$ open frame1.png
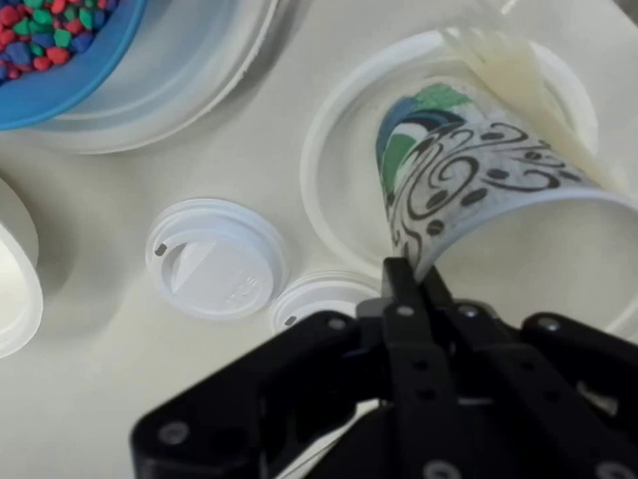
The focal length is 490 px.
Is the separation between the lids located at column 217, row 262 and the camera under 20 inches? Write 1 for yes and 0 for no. 1
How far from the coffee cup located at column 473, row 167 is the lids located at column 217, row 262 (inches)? 7.2
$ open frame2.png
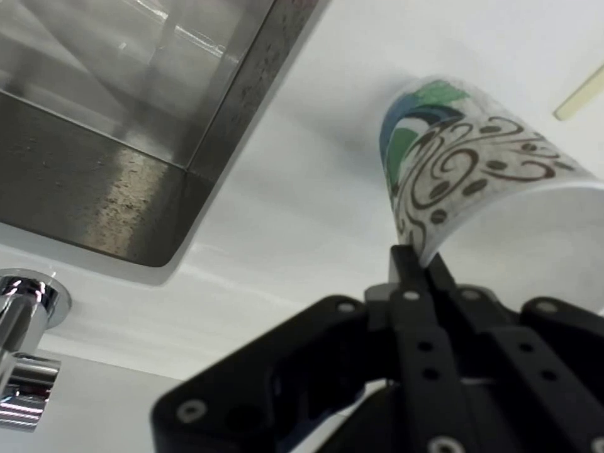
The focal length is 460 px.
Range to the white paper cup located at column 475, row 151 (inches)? 6.1
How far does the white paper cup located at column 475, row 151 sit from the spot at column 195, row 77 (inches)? 12.5
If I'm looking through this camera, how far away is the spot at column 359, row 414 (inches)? 3.4
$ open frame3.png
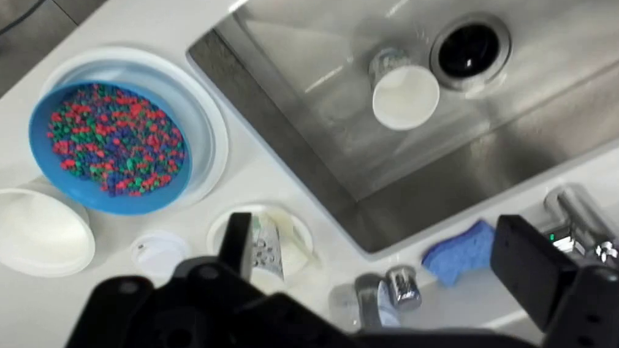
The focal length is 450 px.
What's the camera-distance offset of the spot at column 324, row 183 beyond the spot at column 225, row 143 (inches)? 8.1
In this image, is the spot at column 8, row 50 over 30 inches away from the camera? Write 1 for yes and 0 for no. 1
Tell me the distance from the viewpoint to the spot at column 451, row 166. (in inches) 29.6
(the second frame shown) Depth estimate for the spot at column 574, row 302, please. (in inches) 6.9
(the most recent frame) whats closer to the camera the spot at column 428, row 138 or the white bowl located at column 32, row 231 white bowl located at column 32, row 231
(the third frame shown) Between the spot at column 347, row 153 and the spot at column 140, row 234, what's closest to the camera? spot at column 140, row 234
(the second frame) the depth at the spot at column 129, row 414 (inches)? 13.9
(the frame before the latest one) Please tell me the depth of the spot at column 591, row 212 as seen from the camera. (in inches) 6.2
